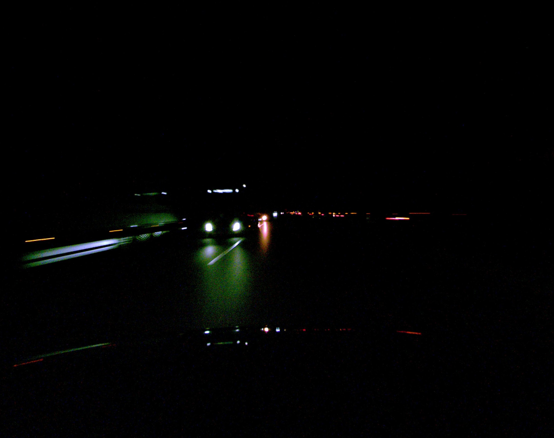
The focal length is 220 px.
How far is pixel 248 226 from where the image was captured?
58.6ft

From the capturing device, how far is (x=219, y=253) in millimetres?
9684

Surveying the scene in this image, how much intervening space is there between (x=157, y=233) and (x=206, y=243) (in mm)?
2570

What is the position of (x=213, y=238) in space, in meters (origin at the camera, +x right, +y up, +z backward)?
(-4.35, -1.31, -15.36)

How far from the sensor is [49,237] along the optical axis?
6.10 metres

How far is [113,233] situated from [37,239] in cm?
287

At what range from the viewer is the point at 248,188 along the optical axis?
1930 centimetres

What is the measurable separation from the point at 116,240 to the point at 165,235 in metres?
3.86

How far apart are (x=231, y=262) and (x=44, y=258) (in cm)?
500

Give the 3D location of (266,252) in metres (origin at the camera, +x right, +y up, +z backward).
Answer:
(-0.41, -1.37, -9.16)

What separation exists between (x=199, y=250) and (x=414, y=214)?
43.9 meters

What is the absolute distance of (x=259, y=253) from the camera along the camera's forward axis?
29.8 feet

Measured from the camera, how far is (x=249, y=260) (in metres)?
7.89

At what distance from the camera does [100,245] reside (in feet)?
25.9

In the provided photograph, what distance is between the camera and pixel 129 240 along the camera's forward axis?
951cm

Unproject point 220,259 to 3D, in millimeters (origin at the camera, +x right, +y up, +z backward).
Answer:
(-2097, -1474, -8266)

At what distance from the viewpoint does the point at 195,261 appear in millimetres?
8084
